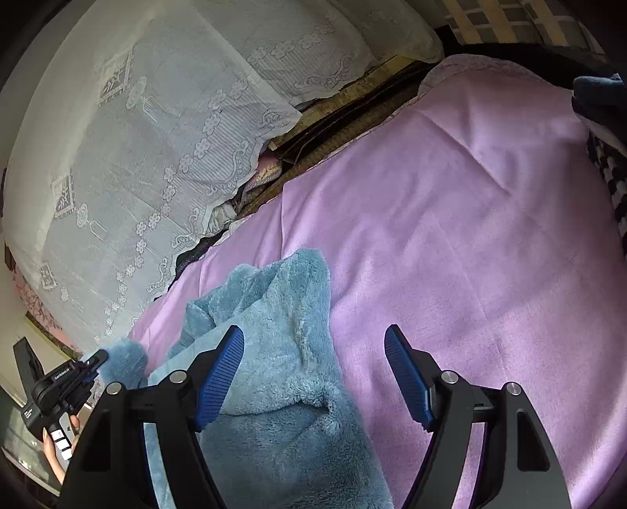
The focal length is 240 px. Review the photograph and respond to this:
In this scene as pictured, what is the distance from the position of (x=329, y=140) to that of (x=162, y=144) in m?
0.42

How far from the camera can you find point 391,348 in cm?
10.3

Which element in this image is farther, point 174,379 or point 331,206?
point 331,206

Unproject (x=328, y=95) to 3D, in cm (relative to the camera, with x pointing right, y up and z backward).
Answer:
(2.8, 36.4, -41.9)

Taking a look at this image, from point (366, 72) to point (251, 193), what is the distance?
416 millimetres

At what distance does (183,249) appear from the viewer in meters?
0.65

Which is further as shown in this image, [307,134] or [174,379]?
[307,134]

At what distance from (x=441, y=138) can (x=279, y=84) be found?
1.188 feet

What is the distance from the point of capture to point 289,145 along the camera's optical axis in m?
0.51

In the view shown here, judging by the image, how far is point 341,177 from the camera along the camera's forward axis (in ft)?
1.03

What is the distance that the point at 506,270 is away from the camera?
0.12 m

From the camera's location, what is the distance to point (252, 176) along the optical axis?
20.89 inches

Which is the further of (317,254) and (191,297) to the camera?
(191,297)

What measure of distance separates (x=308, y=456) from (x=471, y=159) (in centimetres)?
28.0

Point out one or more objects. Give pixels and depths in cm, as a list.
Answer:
- whole blue fleece garment (282, 352): 18.0 cm
- pink sheet (451, 235): 16.8 cm

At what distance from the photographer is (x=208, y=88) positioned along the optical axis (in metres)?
0.38

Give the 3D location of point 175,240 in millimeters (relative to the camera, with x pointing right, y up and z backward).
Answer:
(-422, 75, -635)

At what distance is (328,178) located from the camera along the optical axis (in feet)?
1.08
